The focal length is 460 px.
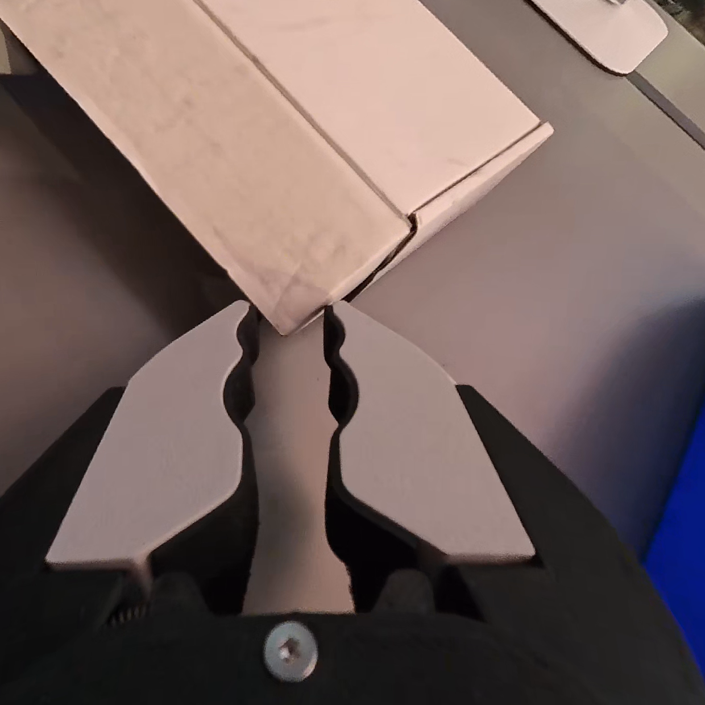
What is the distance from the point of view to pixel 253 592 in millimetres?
137

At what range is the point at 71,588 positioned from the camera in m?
0.057

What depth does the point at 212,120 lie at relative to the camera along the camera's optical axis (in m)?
0.132

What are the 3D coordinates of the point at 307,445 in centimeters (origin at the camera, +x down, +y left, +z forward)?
(3.2, 1.7, 16.0)

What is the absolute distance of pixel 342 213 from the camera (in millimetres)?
135

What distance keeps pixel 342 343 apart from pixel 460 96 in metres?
0.121

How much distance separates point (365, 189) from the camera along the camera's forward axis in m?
0.137

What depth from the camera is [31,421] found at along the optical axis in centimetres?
12.5

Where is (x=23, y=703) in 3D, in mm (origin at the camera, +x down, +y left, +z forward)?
(35, 34, 44)

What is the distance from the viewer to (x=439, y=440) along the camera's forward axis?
8.6 centimetres

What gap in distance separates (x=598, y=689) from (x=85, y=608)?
0.061 meters

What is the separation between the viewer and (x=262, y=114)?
13.4cm

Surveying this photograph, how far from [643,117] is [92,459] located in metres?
0.434

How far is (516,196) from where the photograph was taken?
0.863 feet

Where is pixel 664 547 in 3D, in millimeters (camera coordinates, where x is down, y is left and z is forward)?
(76, -119, 201)
